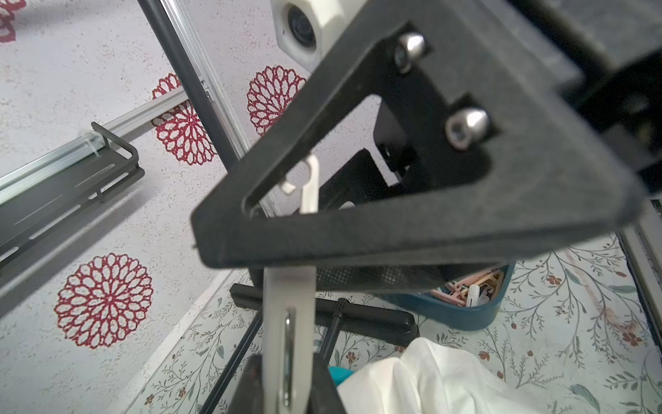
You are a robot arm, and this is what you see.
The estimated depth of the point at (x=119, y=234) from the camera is 48 cm.
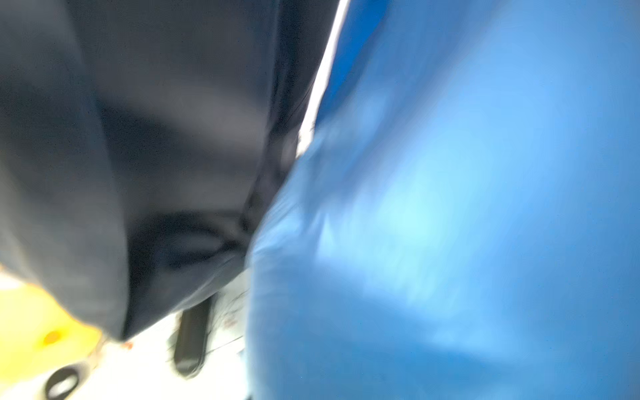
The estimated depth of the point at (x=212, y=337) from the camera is 27 cm.
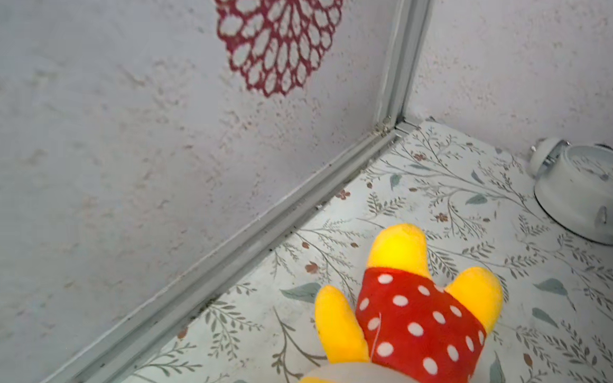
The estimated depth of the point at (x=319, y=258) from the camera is 32 cm.
